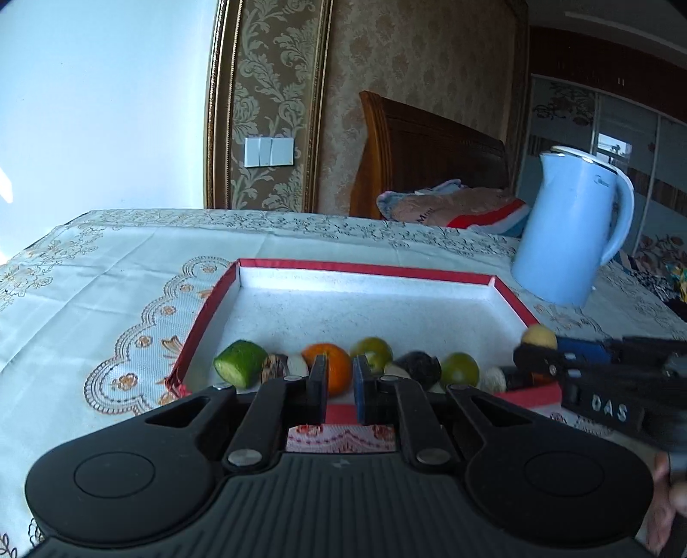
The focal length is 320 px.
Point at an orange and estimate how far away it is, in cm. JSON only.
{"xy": [339, 368], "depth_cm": 21.9}
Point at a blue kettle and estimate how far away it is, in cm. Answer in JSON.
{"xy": [566, 243], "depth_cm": 38.4}
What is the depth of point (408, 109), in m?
1.29
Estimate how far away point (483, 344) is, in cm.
30.4
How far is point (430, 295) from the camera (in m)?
0.38
